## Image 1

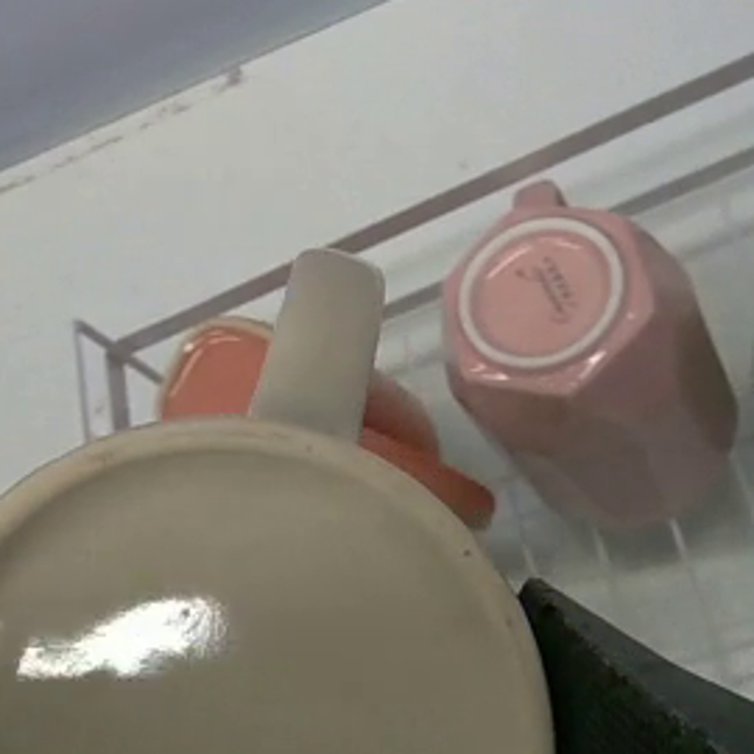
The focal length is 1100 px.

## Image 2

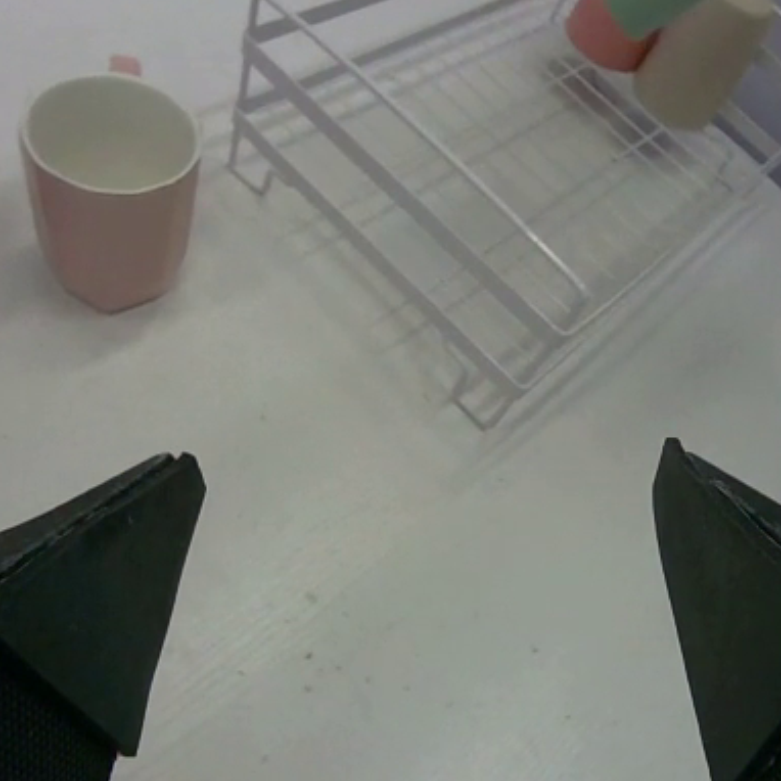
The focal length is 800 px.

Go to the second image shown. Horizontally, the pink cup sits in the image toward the right.
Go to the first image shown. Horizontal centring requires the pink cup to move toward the left.
